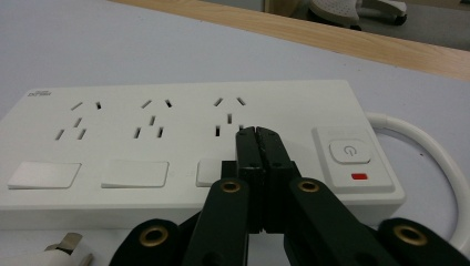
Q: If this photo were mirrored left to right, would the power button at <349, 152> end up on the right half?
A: No
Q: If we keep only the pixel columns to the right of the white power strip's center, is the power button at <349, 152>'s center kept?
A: Yes
